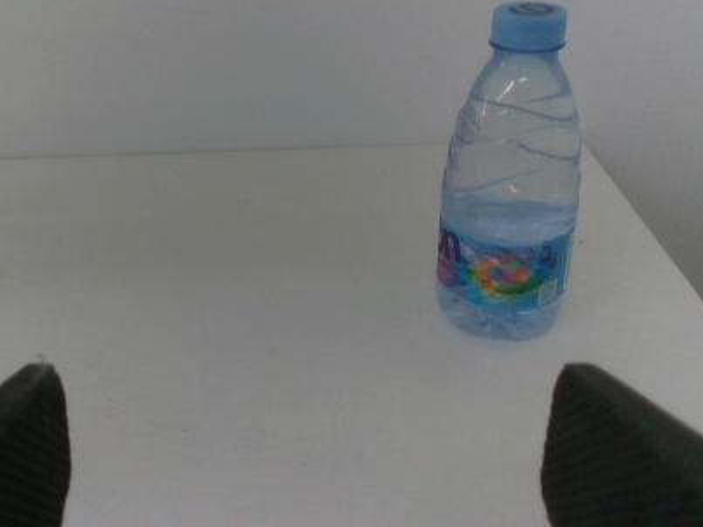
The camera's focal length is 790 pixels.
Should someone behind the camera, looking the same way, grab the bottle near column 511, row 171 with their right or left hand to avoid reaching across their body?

Right

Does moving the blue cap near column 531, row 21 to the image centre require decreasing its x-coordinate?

Yes

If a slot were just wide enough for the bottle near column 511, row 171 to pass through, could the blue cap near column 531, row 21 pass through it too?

Yes

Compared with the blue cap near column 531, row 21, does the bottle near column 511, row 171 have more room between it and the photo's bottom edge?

No

